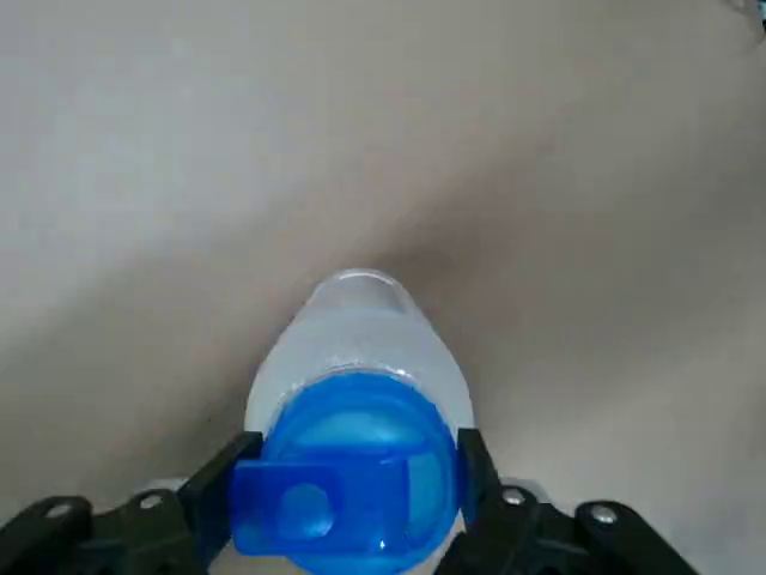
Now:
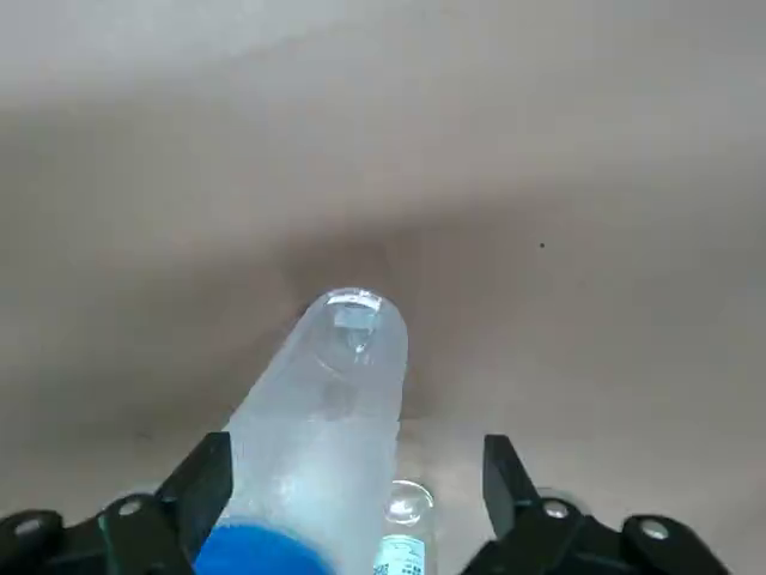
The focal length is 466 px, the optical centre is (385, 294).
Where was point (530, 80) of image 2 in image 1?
[453, 170]
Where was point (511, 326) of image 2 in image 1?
[507, 352]
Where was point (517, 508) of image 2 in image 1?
on the gripper
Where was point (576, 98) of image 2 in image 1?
[491, 170]
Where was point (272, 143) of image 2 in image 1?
[273, 282]
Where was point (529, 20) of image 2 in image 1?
[436, 129]
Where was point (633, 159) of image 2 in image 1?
[551, 198]
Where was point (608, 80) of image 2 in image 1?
[510, 150]
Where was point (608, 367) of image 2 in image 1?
[595, 356]
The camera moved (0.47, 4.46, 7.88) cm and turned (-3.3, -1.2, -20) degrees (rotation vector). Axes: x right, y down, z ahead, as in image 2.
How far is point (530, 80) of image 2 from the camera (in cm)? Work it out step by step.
Same point in image 1: (453, 170)
Lens distortion: small
Corrected for the turn = (453, 170) rotated by (3.3, 1.2, 20) degrees = (508, 174)
Shift in y = 174 − 80 = 94 px
Pixels from centre = 174 − 294 = -120 px
Depth = (focal length × move down − pixels from centre × move ahead) ÷ shift = (466 × 4.46 − (-120) × 7.88) ÷ 94 = (2078.36 − (-945.6)) ÷ 94 = 3023.96 ÷ 94 = 32.2 cm
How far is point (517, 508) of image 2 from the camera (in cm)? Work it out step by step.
Same point in image 1: it moves with the camera, so can't triangulate
Depth by eye ≈ 10.6 cm
